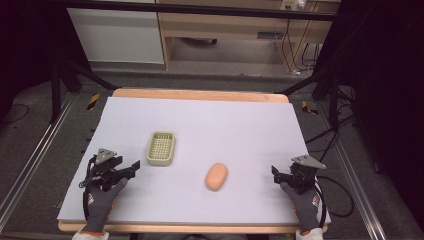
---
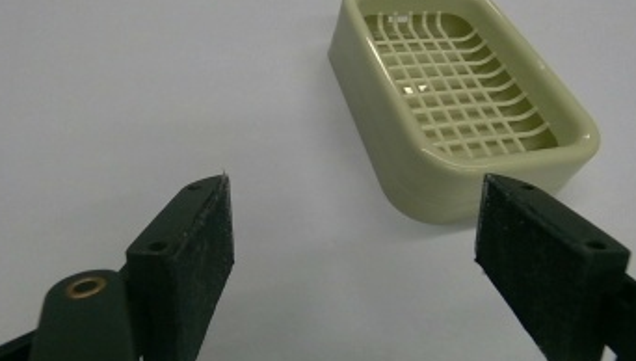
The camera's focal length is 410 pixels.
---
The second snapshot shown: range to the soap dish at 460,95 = 19.3 cm
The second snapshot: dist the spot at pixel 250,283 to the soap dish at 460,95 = 13.0 cm
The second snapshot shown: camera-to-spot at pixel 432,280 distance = 15.3 cm
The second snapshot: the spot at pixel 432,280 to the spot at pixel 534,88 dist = 10.5 cm
